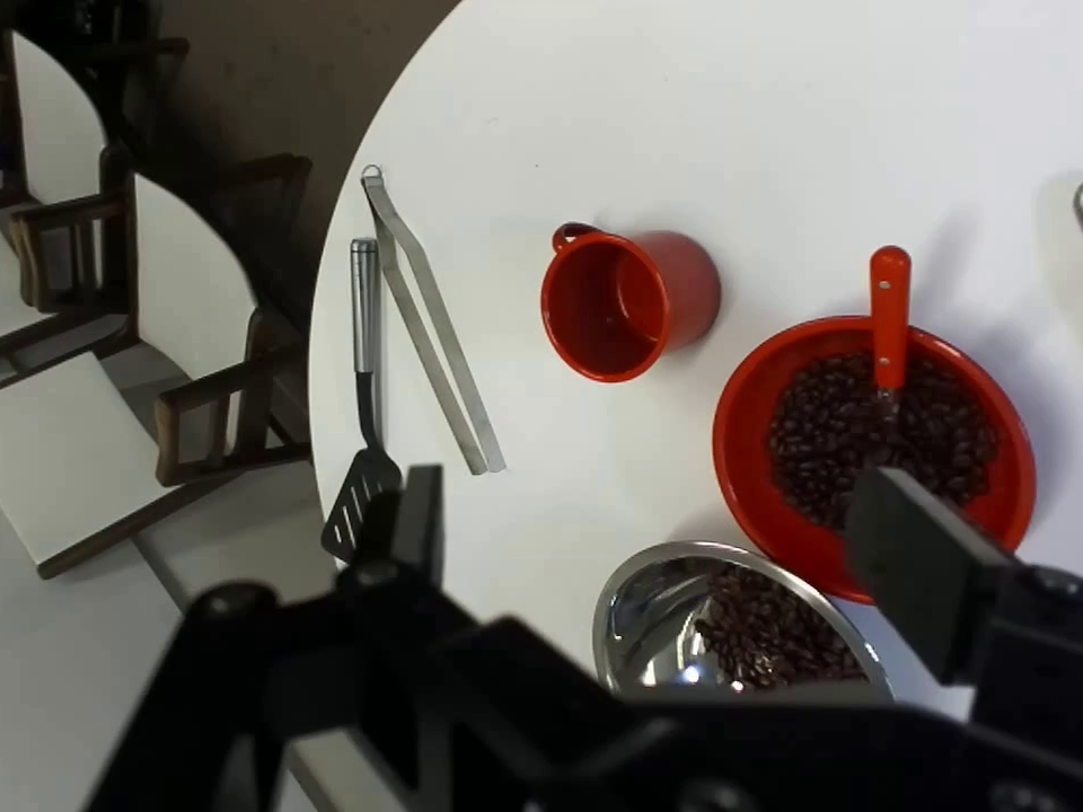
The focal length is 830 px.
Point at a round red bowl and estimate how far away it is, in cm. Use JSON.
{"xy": [741, 452], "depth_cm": 53.1}
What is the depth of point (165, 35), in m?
2.361
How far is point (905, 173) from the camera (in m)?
0.450
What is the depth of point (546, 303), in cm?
53.6
